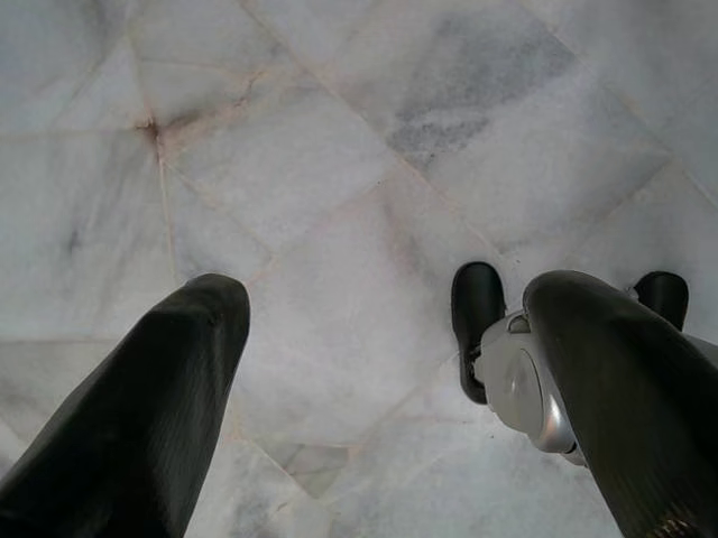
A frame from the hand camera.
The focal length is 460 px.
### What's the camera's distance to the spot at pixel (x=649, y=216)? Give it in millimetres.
about 595 millimetres

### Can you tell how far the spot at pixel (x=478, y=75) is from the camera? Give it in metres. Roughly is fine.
about 0.60 metres

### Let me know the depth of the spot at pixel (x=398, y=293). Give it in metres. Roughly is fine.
about 0.64 metres

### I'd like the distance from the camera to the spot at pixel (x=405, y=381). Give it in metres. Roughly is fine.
about 0.65 metres

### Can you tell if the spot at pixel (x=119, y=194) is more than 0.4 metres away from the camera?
yep

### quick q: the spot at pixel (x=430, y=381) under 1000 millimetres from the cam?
yep

